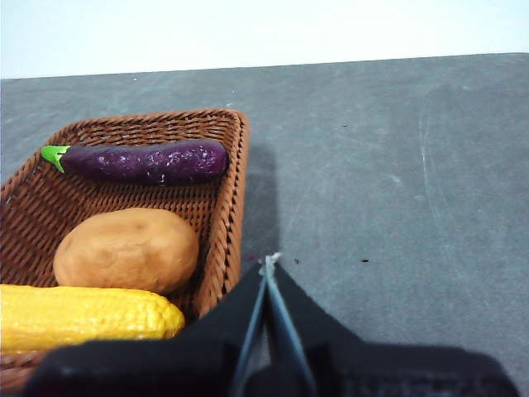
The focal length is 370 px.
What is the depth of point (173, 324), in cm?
20.7
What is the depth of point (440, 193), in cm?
34.9
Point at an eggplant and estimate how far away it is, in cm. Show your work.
Pixel: (188, 161)
Opposite edges: (57, 168), (227, 160)
Size in the image = √((227 − 57)² + (168 − 160)²) = 170 px
True size ≈ 14.8 cm
Depth = focal length × true size ÷ size in the image = 370 × 14.8 ÷ 170 = 32.2 cm
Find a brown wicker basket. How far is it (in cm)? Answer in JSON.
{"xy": [45, 202], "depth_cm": 31.1}
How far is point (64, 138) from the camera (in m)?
0.365
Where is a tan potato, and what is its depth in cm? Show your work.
Pixel: (138, 248)
Opposite edges: (61, 243), (198, 254)
Size in the image = √((198 − 61)² + (254 − 243)²) = 137 px
True size ≈ 8.5 cm
Depth = focal length × true size ÷ size in the image = 370 × 8.5 ÷ 137 = 23.0 cm
